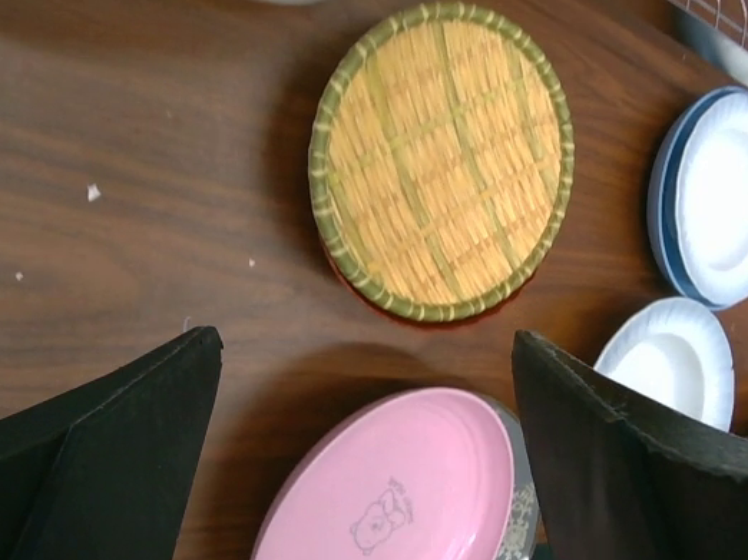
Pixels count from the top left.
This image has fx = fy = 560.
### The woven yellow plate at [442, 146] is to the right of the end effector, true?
yep

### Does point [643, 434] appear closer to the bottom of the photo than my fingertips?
yep

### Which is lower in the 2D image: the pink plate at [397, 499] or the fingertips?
the pink plate at [397, 499]

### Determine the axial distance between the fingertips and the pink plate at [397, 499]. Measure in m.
0.036 m

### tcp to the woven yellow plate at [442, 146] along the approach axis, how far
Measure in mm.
179 mm

